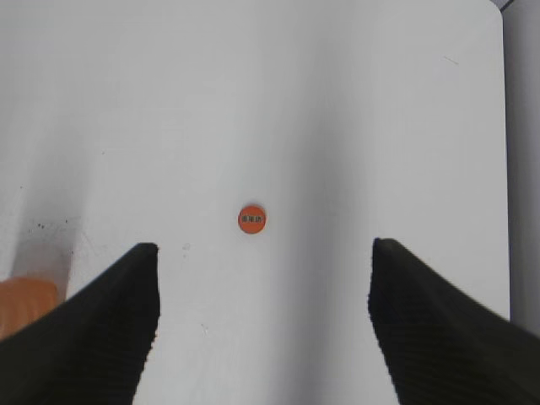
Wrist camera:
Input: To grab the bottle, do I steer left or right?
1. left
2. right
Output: 1
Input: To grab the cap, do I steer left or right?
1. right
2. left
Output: 2
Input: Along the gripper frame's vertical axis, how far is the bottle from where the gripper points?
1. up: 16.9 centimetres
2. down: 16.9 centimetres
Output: 2
